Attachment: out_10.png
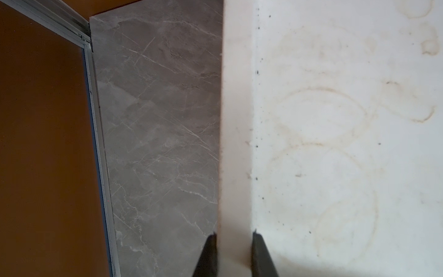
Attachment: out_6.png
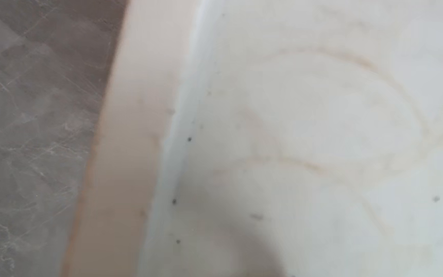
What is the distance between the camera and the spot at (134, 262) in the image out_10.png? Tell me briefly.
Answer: 39.0 cm or so.
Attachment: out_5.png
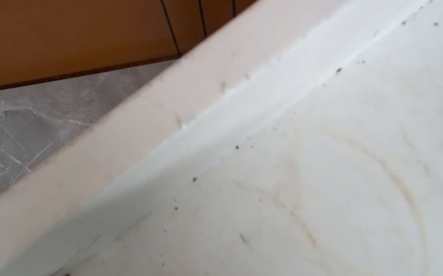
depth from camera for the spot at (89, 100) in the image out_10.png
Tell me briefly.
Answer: 44.4 cm.
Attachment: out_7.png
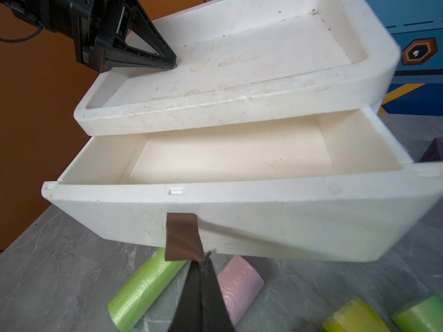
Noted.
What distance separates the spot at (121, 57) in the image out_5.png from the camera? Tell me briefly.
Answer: 40.7 cm from the camera.
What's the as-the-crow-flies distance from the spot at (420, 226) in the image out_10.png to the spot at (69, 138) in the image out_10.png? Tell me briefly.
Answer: About 48.7 cm, straight-line.
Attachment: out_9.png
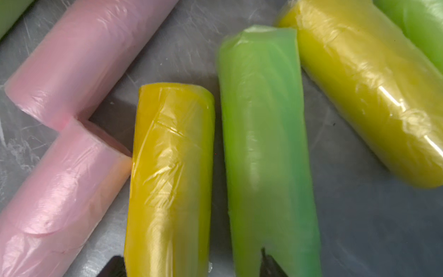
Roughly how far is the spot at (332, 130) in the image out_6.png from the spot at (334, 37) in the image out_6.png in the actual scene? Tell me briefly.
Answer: ~2.5 cm
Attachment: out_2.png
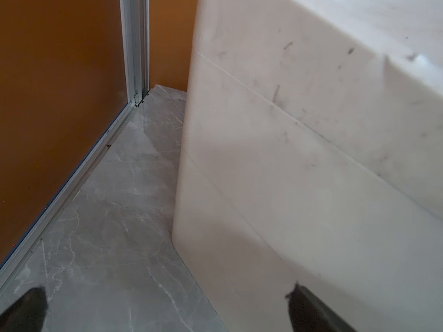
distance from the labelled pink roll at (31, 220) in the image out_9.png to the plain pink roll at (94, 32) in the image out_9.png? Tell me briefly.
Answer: Close to 10.5 cm.
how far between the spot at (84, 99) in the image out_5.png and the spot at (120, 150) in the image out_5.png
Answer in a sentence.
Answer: That's roughly 35.1 cm.
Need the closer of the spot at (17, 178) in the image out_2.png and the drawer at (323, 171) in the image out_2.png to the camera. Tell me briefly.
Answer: The drawer at (323, 171) in the image out_2.png, I think.
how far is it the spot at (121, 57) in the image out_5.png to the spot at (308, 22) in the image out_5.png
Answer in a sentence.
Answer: The distance is about 36.4 cm.
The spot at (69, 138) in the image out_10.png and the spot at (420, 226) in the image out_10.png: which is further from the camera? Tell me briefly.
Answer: The spot at (69, 138) in the image out_10.png, I'd say.
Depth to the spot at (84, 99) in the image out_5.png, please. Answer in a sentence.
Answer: It's roughly 39.3 cm from the lens.
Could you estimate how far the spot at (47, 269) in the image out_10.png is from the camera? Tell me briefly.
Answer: 33.0 cm from the camera.
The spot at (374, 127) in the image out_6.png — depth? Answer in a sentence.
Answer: It's about 10.3 cm away.
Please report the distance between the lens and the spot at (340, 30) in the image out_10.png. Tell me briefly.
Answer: Close to 11.2 cm.
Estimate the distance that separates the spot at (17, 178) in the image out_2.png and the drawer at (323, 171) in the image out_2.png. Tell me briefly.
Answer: Around 32.9 cm.
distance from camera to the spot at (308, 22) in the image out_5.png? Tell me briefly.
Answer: Somewhere near 8.3 cm.
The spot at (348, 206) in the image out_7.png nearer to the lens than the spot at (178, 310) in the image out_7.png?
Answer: no
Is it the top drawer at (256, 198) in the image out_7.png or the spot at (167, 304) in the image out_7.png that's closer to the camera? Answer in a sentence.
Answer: The top drawer at (256, 198) in the image out_7.png is nearer the lens.
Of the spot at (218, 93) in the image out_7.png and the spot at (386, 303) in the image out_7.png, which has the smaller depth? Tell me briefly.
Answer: Looks like the spot at (218, 93) in the image out_7.png.
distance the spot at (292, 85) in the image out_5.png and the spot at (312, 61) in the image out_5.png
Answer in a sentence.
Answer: It's about 0.8 cm.
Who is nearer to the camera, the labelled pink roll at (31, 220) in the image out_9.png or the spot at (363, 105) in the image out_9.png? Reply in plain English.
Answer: Should be the labelled pink roll at (31, 220) in the image out_9.png.
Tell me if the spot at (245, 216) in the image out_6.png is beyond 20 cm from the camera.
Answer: no
